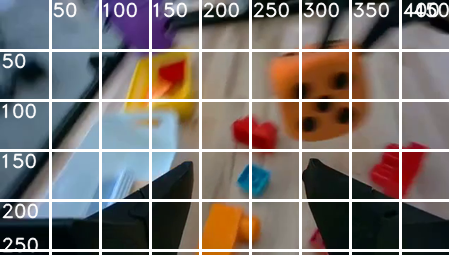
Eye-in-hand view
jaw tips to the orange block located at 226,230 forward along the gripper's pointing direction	9.9 cm.
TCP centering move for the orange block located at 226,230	1.2 cm left, 13.2 cm down.
